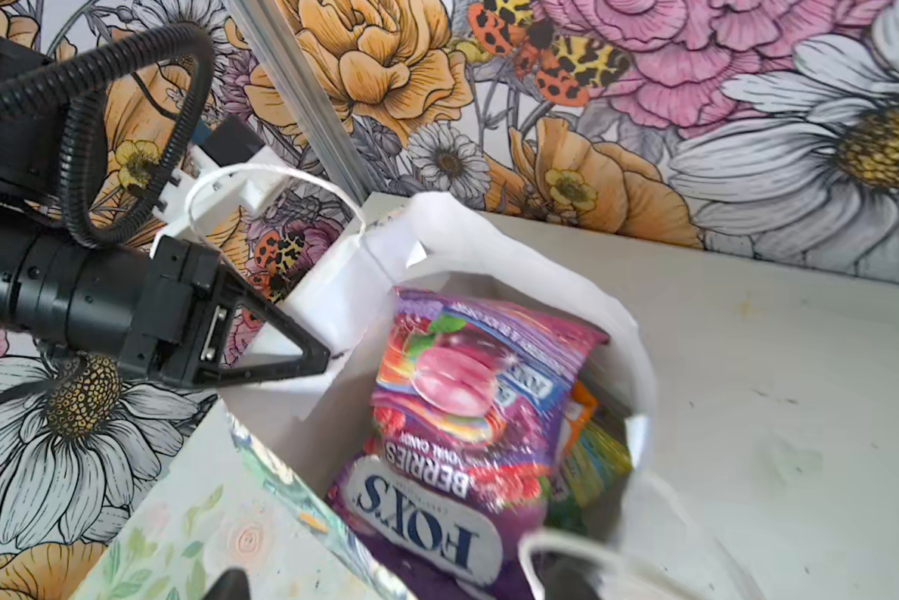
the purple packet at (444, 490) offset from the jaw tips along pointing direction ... 13.7 cm
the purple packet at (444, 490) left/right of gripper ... Right
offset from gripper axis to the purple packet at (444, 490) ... 2.2 cm to the right, then 11.8 cm down
